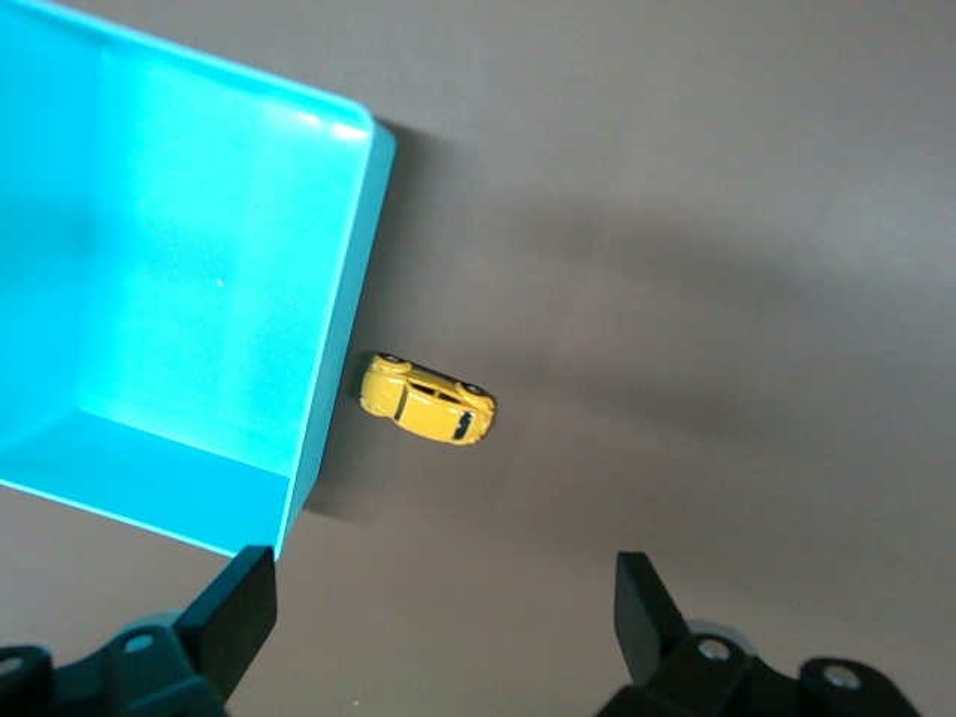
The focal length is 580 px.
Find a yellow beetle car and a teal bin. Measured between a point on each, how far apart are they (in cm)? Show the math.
Yellow beetle car: at (426, 402), depth ≈ 44.0 cm
Teal bin: at (190, 194), depth ≈ 44.0 cm
Gap across the image ≈ 24.1 cm
Depth gap = 44.0 - 44.0 = 0.0 cm
Straight-line distance = √(gap across the image² + depth gap²) = √(24.1² + 0.0²) = 24.1 cm
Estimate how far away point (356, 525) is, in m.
0.52
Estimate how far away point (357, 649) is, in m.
0.57
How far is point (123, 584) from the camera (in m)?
0.57
